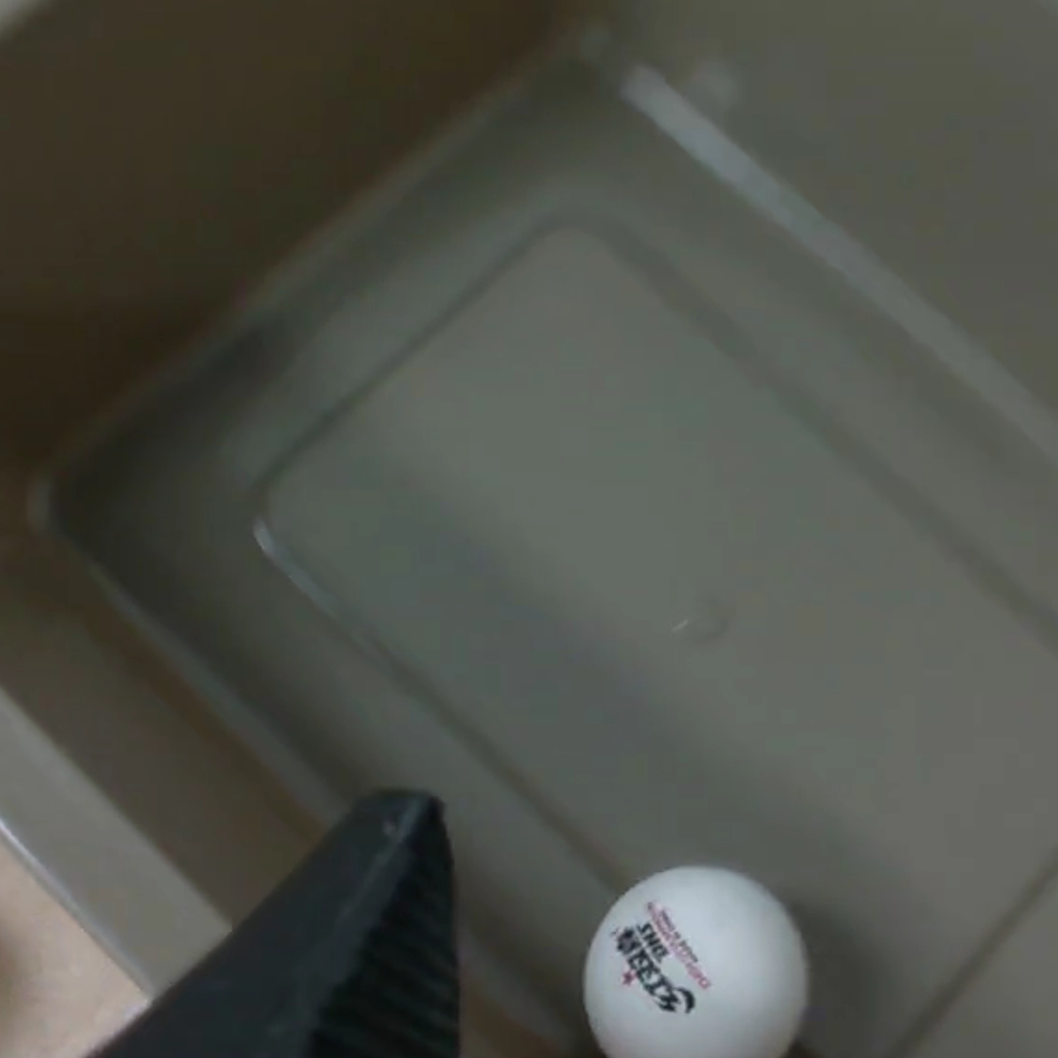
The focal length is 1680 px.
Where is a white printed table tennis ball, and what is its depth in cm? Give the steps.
Pixel: (698, 964)
Edges: (585, 983), (808, 983)
Span in pixels = 808 − 585 = 223 px
Real span ≈ 3.9 cm
Depth = focal length × real span ÷ span in pixels = 1680 × 3.9 ÷ 223 = 29.4 cm
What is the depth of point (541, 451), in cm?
35.8
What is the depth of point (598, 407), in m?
0.362
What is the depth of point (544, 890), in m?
0.328
